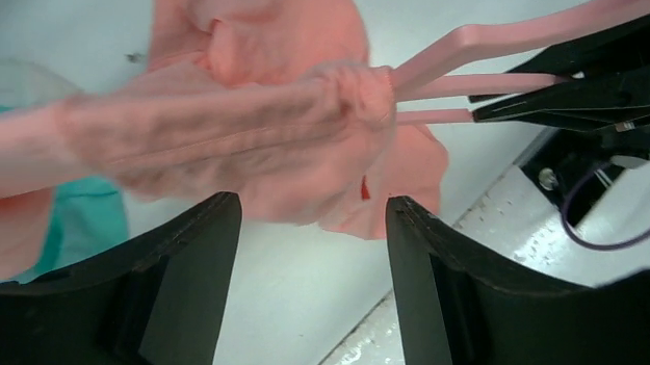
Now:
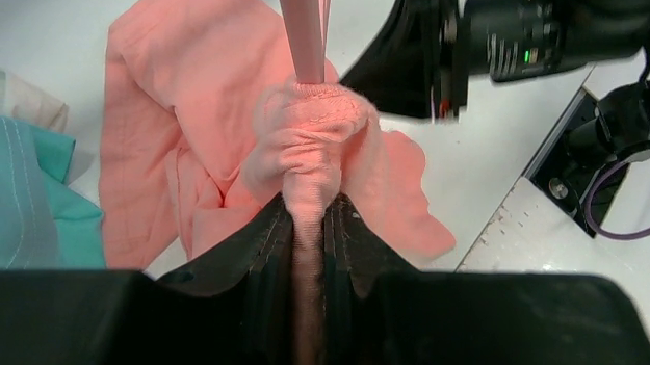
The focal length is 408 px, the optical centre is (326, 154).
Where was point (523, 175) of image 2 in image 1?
[515, 164]
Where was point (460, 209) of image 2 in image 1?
[442, 196]
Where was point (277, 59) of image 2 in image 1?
[276, 39]
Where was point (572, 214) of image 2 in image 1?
[560, 207]
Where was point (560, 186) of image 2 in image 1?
[550, 178]
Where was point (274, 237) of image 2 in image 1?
on the gripper
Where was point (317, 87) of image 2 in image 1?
moved
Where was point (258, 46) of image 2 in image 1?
[258, 24]
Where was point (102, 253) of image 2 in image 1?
[121, 224]
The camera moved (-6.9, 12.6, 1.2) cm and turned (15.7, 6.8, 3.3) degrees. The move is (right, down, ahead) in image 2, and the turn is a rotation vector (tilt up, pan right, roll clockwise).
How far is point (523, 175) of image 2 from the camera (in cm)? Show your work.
In image 1: (515, 164)
Lens distortion: small
Without the rotation = (515, 164) rotated by (-15.7, -6.8, -3.3) degrees = (469, 267)
Disparity in y = 267 - 175 = 92 px
Pixels from centre = 267 - 154 = 113 px
Depth = (focal length * move down - pixels from centre * move ahead) / disparity = (408 * 12.6 - 113 * 1.2) / 92 = (5140.8 - 135.6) / 92 = 5005.2 / 92 = 54.4 cm
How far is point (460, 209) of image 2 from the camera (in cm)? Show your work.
In image 1: (442, 196)
Lens distortion: small
Without the rotation = (442, 196) rotated by (-15.7, -6.8, -3.3) degrees = (402, 307)
Disparity in y = 307 - 209 = 98 px
Pixels from centre = 307 - 154 = 153 px
Depth = (focal length * move down - pixels from centre * move ahead) / disparity = (408 * 12.6 - 153 * 1.2) / 98 = (5140.8 - 183.6) / 98 = 4957.2 / 98 = 50.6 cm
